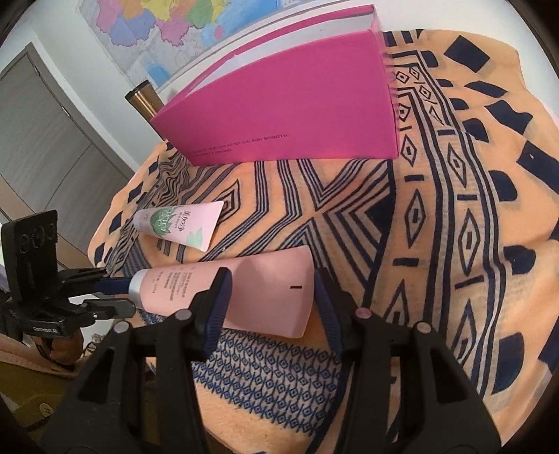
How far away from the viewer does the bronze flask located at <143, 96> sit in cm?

Somewhere near 43.6 centimetres.

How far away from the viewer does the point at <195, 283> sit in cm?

Somewhere near 13.9 centimetres.

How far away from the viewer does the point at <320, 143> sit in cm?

Somewhere near 17.5 centimetres.

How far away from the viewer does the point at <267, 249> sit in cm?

Somewhere near 15.9 centimetres.

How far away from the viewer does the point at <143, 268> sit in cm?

Somewhere near 22.7 centimetres.

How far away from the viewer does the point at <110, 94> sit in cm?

Somewhere near 68.8 centimetres.

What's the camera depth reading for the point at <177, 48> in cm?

About 39.9 centimetres.

